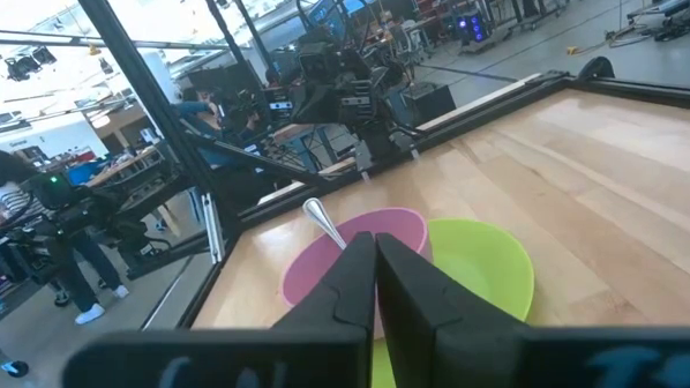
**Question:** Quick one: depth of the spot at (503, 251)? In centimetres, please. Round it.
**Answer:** 35 centimetres

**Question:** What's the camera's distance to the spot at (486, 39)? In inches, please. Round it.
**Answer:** 186 inches

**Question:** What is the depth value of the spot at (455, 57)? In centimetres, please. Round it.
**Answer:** 466 centimetres

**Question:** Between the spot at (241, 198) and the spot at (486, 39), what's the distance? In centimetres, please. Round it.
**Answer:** 480 centimetres

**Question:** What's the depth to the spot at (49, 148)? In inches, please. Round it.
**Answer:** 154 inches

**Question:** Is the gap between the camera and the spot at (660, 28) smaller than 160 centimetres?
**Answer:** No

